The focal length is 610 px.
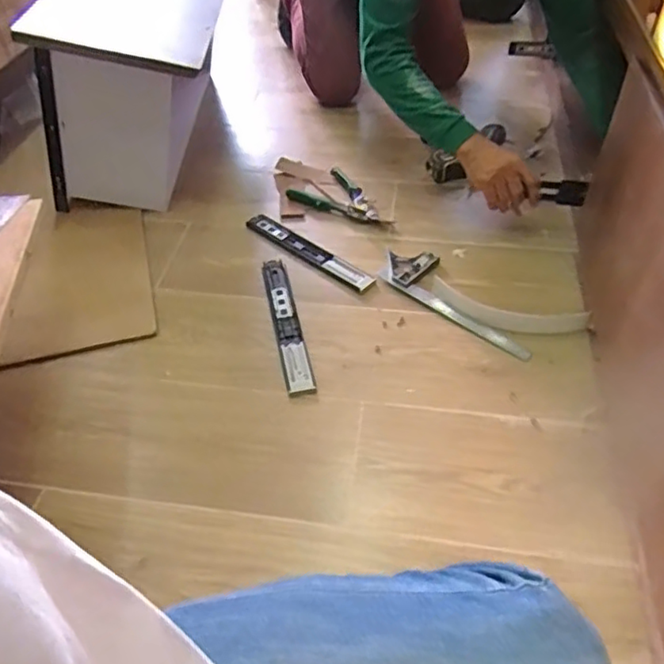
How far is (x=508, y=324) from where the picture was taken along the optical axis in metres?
1.011

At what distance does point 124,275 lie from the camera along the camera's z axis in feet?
3.669

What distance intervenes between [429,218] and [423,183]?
15.9 cm

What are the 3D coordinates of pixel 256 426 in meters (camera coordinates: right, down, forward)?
(-0.107, 0.134, 0.867)

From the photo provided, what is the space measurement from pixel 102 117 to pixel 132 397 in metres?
0.549

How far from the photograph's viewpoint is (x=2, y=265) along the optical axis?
2.606 ft

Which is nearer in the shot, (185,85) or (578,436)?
(578,436)

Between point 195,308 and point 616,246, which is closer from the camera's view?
point 616,246

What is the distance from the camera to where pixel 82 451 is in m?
0.853

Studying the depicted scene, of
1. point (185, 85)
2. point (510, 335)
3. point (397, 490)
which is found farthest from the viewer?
point (185, 85)

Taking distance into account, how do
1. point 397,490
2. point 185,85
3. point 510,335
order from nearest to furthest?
point 397,490, point 510,335, point 185,85

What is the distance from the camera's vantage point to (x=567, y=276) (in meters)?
1.080

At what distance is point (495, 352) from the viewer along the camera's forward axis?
97.0 centimetres

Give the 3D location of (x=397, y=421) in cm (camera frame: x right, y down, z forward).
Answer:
(9.4, 13.0, 88.1)

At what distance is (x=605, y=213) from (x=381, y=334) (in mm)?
398

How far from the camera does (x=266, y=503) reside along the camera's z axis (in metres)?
0.805

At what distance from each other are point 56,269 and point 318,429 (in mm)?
634

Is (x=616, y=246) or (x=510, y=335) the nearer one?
(x=616, y=246)

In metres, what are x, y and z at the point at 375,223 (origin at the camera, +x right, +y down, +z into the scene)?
(0.087, -0.215, 1.215)

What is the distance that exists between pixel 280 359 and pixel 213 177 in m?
0.660

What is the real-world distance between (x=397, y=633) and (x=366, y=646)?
1.7 cm

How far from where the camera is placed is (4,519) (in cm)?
17.4

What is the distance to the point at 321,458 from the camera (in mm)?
840
